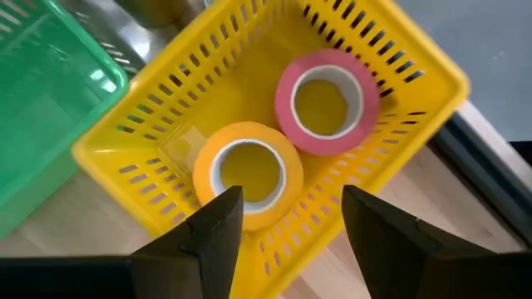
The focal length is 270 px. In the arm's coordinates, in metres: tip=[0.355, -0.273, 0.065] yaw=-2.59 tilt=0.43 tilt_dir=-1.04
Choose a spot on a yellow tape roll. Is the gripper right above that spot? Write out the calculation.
Yellow tape roll: at (248, 173)
Going straight down, the gripper lands at: (290, 189)
Gap right in the image ≈ -0.025 m
Gap up in the image ≈ 0.009 m
Image right, in the arm's axes = (cos(yaw), sin(yaw)) = (cos(-2.59), sin(-2.59)) = (-0.852, -0.524)
Image up, in the arm's axes = (-sin(yaw), cos(yaw)) = (0.524, -0.852)
Move = gap right · image right + gap up · image up = -0.025 · (-0.852, -0.524) + 0.009 · (0.524, -0.852) = (0.026, 0.005) m
New position = tip + move = (0.355, -0.273) + (0.026, 0.005) = (0.381, -0.268) m
Distance to move = √(0.026² + 0.005²) = 0.026 m
Lined up (within 0.02 m)? 0.026 ≥ 0.02, so no
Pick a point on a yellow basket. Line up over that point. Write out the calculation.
Yellow basket: at (150, 124)
Going straight down, the gripper lands at: (290, 189)
Gap right in the image ≈ -0.077 m
Gap up in the image ≈ 0.036 m
Image right, in the arm's axes = (cos(yaw), sin(yaw)) = (cos(-2.59), sin(-2.59)) = (-0.852, -0.524)
Image up, in the arm's axes = (-sin(yaw), cos(yaw)) = (0.524, -0.852)
Move = gap right · image right + gap up · image up = -0.077 · (-0.852, -0.524) + 0.036 · (0.524, -0.852) = (0.084, 0.010) m
New position = tip + move = (0.355, -0.273) + (0.084, 0.010) = (0.439, -0.263) m
Distance to move = √(0.084² + 0.010²) = 0.085 m
Already lined up (within 0.02 m)? 0.085 ≥ 0.02, so no
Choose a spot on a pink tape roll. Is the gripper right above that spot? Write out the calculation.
Pink tape roll: at (327, 99)
Going straight down, the gripper lands at: (290, 189)
Gap right in the image ≈ 0.026 m
Gap up in the image ≈ 0.057 m
Image right, in the arm's axes = (cos(yaw), sin(yaw)) = (cos(-2.59), sin(-2.59)) = (-0.852, -0.524)
Image up, in the arm's axes = (-sin(yaw), cos(yaw)) = (0.524, -0.852)
Move = gap right · image right + gap up · image up = 0.026 · (-0.852, -0.524) + 0.057 · (0.524, -0.852) = (0.008, -0.062) m
New position = tip + move = (0.355, -0.273) + (0.008, -0.062) = (0.363, -0.335) m
Distance to move = √(0.008² + (-0.062)²) = 0.063 m
Lined up (within 0.02 m)? 0.063 ≥ 0.02, so no
